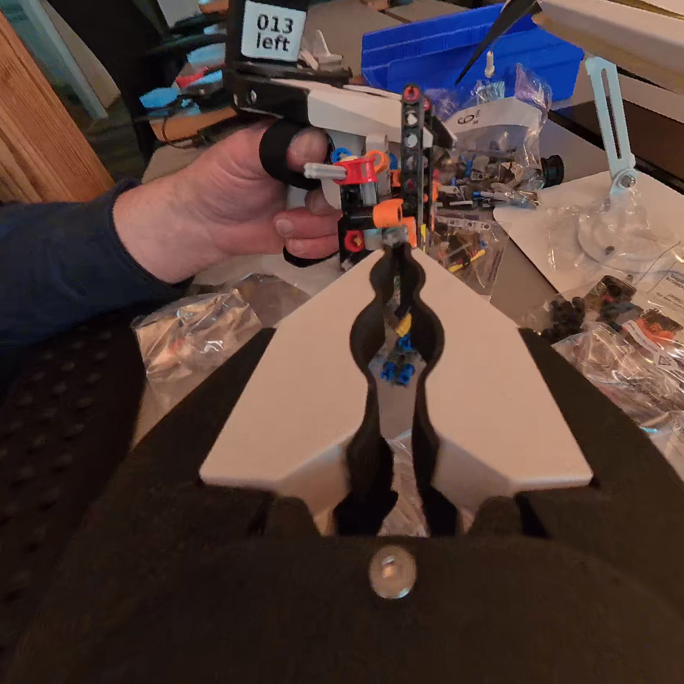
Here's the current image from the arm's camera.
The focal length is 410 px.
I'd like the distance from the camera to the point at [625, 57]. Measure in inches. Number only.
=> 7.7
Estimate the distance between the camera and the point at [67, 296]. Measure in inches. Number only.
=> 12.9
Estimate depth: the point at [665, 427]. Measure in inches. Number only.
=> 7.5
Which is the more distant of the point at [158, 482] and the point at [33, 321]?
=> point at [33, 321]
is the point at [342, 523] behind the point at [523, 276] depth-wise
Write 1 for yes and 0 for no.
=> 0
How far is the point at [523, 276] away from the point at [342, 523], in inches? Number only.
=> 9.0
